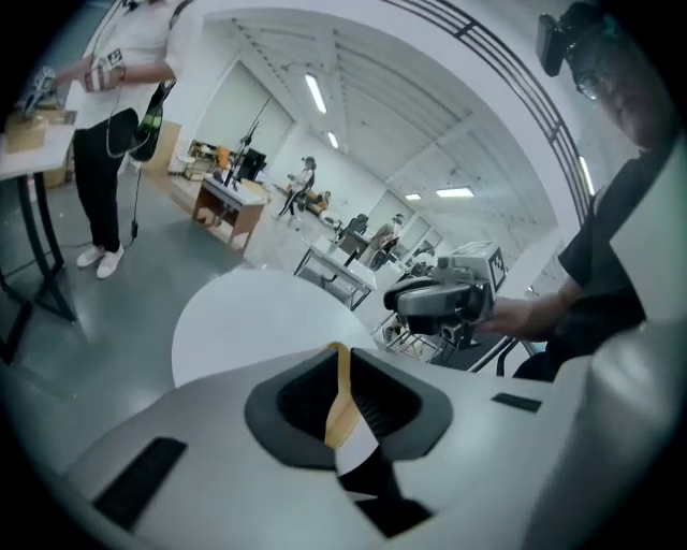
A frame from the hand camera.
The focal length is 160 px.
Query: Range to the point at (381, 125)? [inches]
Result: 98.2
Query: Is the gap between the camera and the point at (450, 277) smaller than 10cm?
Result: nope
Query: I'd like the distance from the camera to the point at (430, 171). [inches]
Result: 117.2
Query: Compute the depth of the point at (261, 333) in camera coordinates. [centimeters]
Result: 28.0
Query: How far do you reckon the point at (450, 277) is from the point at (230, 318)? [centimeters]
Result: 37.4
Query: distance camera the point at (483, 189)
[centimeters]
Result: 212.5
